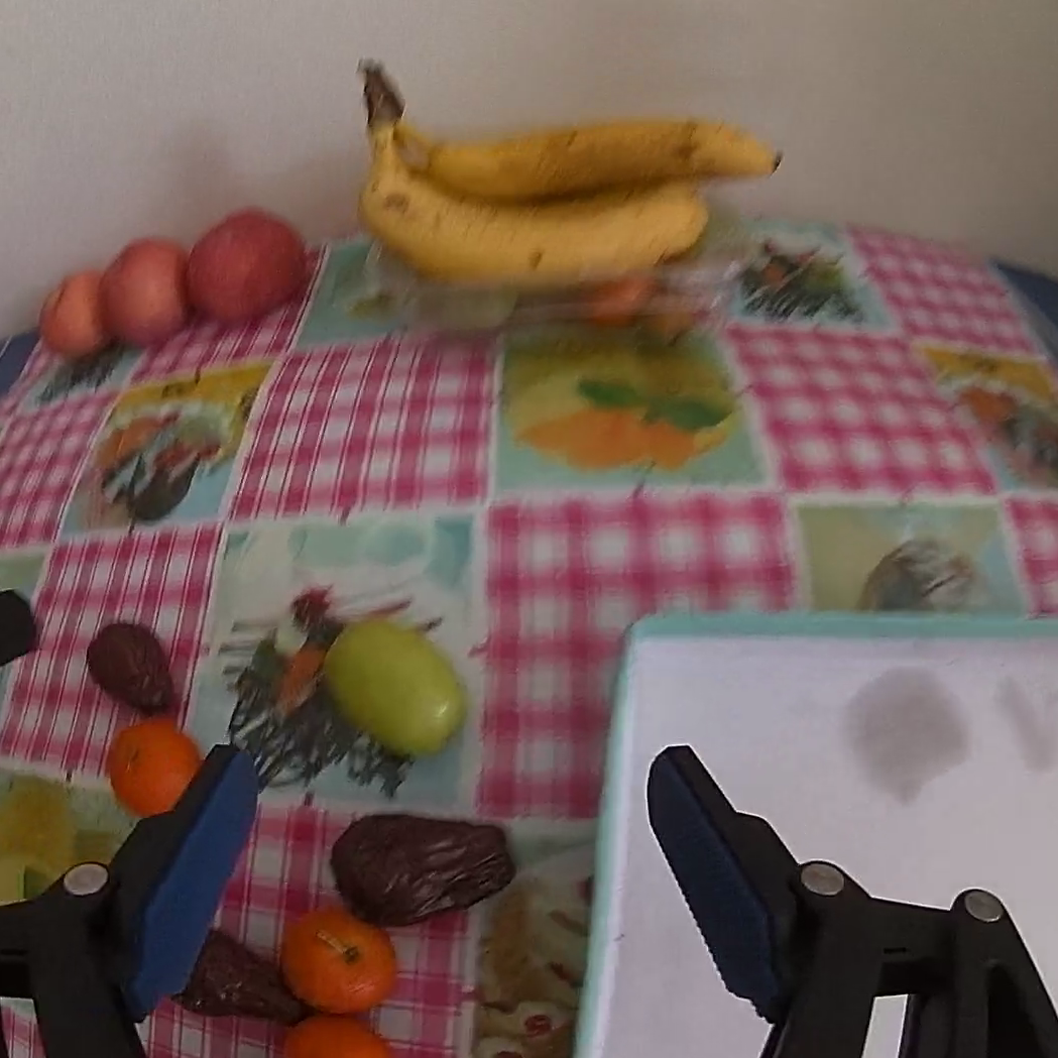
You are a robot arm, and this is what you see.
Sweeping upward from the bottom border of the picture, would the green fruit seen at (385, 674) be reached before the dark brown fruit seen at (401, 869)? No.
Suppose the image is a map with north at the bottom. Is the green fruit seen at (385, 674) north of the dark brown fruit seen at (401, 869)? No.
